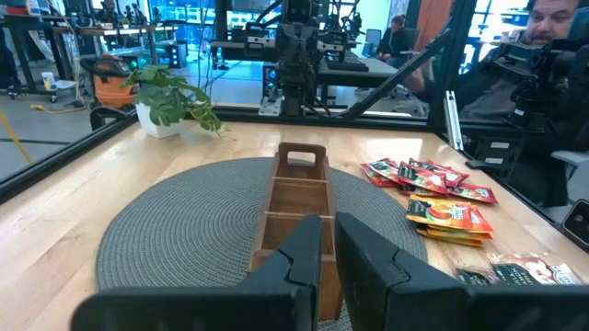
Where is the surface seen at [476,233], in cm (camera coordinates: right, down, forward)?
(20.8, 7.5, 34.3)

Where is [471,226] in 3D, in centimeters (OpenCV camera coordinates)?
(20.6, 6.9, 34.9)

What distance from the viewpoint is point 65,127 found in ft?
7.918

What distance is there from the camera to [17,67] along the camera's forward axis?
2976 mm

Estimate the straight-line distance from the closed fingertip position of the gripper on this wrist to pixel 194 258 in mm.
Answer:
230

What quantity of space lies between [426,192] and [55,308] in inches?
17.40

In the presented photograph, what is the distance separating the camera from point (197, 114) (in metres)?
0.580

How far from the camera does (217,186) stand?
0.421 m

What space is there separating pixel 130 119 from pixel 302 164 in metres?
0.413

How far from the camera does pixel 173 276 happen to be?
0.904 ft

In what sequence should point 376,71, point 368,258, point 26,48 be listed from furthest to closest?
point 26,48 > point 376,71 > point 368,258

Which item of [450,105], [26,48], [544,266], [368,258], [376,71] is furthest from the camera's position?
[26,48]

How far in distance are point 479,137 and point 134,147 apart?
0.783 m

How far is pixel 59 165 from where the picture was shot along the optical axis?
439mm

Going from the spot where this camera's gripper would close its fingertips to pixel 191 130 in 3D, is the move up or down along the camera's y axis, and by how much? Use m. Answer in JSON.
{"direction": "up", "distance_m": 0.099}

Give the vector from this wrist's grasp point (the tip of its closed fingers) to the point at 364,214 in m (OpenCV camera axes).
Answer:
(0.076, 0.040, 0.270)

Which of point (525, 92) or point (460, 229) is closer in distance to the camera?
point (460, 229)

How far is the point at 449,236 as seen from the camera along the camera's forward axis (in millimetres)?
348

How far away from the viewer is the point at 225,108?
731mm

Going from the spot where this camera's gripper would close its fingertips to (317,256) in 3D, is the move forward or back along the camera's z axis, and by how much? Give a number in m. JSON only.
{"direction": "back", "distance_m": 0.037}

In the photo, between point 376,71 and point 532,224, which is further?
point 376,71

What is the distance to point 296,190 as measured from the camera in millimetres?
366

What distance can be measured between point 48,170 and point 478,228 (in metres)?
0.575

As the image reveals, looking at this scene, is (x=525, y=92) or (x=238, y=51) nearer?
(x=525, y=92)

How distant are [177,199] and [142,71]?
0.304m

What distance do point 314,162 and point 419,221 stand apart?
0.542ft

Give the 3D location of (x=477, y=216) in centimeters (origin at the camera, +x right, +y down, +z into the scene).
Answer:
(22.4, 6.0, 36.7)
